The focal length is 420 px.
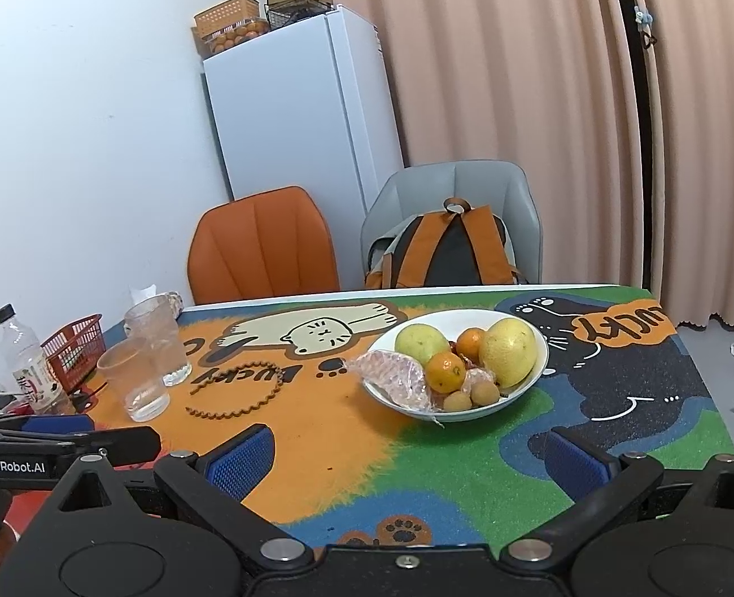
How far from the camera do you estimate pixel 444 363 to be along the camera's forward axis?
1.270ft

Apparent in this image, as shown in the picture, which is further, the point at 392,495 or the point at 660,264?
the point at 660,264

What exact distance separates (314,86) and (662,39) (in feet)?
4.272

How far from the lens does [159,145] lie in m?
1.140

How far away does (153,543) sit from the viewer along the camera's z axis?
5.2cm

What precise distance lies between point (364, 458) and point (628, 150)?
1.563m

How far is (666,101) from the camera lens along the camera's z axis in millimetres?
1184

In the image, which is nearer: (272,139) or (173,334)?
(173,334)

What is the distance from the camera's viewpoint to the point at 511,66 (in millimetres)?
1371

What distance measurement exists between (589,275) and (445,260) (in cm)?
102.9

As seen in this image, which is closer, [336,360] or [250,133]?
[336,360]

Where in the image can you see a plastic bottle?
[26, 361]

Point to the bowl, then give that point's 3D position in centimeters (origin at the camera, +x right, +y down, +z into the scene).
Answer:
[542,358], at (17.9, 6.1, 40.1)

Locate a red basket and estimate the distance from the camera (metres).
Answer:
(74, 350), 0.676 metres

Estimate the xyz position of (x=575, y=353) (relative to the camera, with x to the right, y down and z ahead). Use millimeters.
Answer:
(249, 64, 460)

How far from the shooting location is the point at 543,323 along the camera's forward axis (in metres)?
0.541

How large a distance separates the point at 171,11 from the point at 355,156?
0.876m

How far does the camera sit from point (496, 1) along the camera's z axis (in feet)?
4.172

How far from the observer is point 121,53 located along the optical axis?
94.0 centimetres

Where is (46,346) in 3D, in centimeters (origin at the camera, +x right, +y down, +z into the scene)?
(-70.9, 8.8, 72.3)
